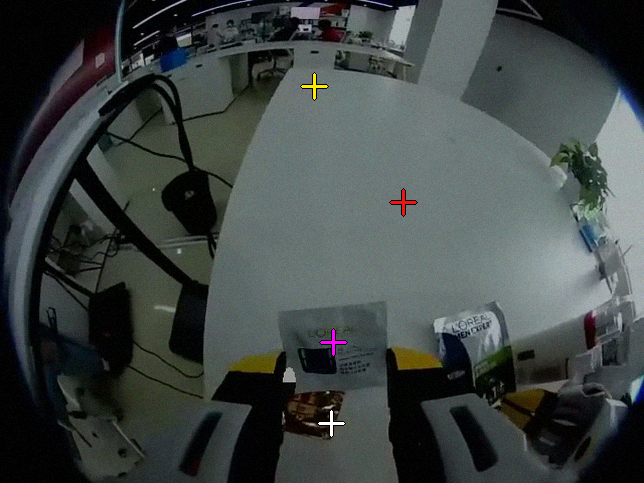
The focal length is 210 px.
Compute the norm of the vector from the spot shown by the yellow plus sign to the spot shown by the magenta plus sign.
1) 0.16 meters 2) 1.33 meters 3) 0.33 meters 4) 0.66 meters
4

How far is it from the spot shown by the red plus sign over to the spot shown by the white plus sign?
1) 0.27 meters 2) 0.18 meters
1

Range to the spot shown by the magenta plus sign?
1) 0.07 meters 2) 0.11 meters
2

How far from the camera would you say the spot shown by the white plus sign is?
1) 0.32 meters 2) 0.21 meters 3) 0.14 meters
3

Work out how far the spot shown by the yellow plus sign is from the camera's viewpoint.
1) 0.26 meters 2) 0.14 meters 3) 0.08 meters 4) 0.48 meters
4

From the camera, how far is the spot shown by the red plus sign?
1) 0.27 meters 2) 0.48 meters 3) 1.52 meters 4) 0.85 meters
1

